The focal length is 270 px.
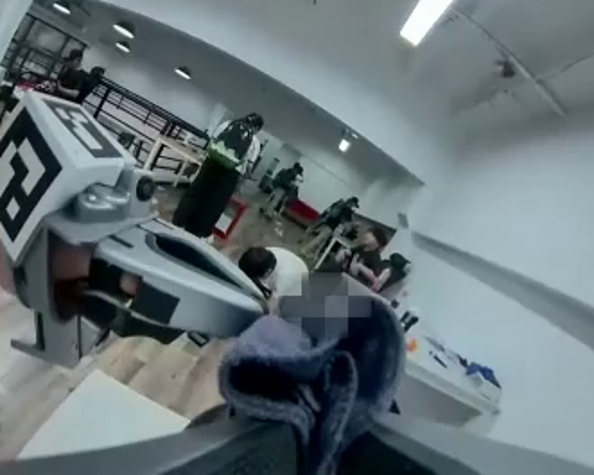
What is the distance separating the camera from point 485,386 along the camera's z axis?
115.4 cm

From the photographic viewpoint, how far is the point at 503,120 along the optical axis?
2720mm

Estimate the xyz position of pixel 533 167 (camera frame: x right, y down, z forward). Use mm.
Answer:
(2084, -699, 1909)

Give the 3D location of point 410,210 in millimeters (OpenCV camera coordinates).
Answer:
(1662, -427, 3814)

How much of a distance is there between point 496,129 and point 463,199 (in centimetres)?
119.5

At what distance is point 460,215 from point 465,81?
1.74 meters

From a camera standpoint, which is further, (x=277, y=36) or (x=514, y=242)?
(x=277, y=36)

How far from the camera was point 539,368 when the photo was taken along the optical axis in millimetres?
1030

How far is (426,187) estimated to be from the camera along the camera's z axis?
3.76 meters

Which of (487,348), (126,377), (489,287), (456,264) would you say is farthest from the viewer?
(456,264)

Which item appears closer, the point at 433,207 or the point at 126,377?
the point at 126,377

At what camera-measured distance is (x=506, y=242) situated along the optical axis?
180.2 centimetres

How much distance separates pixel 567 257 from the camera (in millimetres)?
1188

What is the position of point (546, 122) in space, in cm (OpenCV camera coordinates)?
(242.1, -124.0, 200.0)

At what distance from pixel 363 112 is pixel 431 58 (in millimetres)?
1144

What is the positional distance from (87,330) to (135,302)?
48mm

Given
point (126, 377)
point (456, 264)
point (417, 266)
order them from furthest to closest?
point (417, 266) > point (456, 264) > point (126, 377)

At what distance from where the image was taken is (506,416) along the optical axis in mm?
1027

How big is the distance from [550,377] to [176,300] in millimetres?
1726

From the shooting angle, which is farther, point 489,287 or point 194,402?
point 489,287

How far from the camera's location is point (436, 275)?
258.3cm

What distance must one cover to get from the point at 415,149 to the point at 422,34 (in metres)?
1.73

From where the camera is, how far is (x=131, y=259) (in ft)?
0.43
